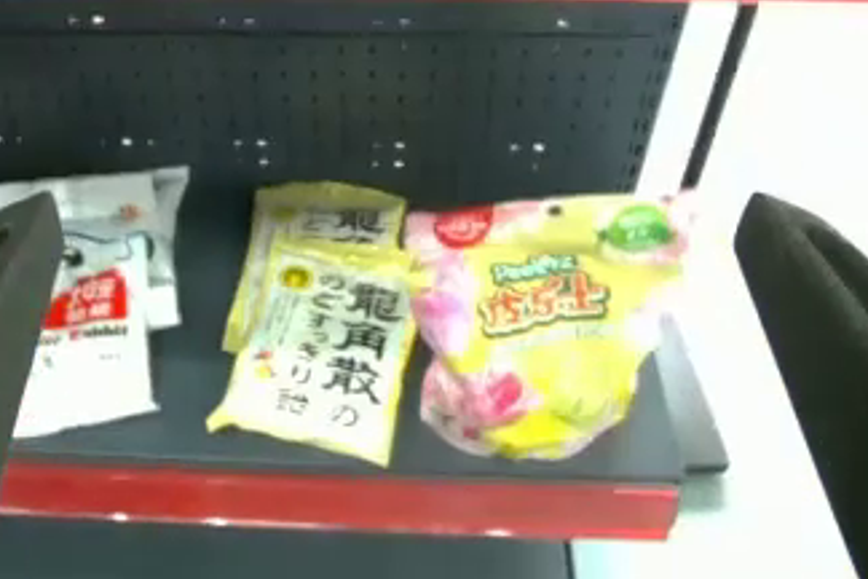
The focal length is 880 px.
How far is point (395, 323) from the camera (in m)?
0.690
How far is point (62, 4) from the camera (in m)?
0.702
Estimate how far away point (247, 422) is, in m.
0.631
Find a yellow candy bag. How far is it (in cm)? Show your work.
Location: (320, 363)
Endpoints: (252, 329), (406, 361)
Span in pixels = sqrt((406 - 252)^2 + (361 - 329)^2) = 157 px
Real span ≈ 12.0 cm
Depth = focal length * real span / span in pixels = 880 * 12.0 / 157 = 67.3 cm
